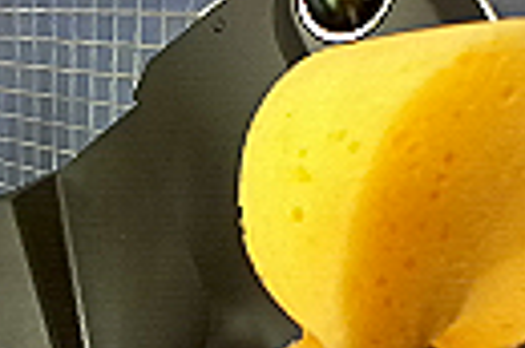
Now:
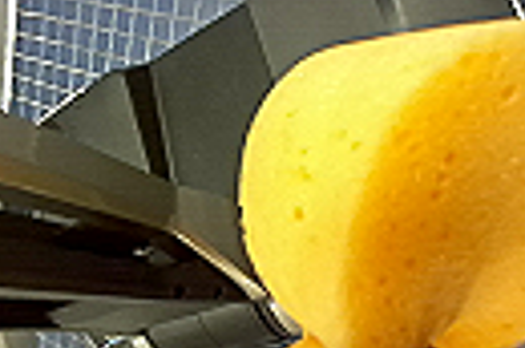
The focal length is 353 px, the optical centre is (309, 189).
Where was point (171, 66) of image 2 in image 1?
[77, 178]
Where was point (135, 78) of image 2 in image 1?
[30, 202]
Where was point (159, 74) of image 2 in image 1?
[65, 188]
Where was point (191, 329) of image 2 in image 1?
out of view
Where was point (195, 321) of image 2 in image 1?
out of view
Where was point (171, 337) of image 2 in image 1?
out of view
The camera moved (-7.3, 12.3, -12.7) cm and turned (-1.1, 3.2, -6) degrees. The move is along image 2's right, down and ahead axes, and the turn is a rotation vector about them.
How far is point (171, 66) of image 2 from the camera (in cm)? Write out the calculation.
Same point in image 1: (77, 178)
Lens distortion: small
With the camera's turn undone = (77, 178) rotated by (1.1, -3.2, 6) degrees = (50, 144)
Shift in x = 50 − 171 = -121 px
Pixels from centre = 50 − 309 = -259 px
Depth = (focal length × move right − pixels from centre × move ahead) / shift = (353 × (-7.3) − (-259) × (-12.7)) / (-121) = (-2576.9 − 3289.3) / (-121) = -5866.2 / (-121) = 48.5 cm
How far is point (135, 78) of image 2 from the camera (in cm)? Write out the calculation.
Same point in image 1: (30, 202)
Lens distortion: small
With the camera's turn undone = (30, 202) rotated by (1.1, -3.2, 6) degrees = (-3, 164)
Shift in x = -3 − 135 = -138 px
Pixels from centre = -3 − 309 = -312 px
Depth = (focal length × move right − pixels from centre × move ahead) / shift = (353 × (-7.3) − (-312) × (-12.7)) / (-138) = (-2576.9 − 3962.4) / (-138) = -6539.3 / (-138) = 47.4 cm
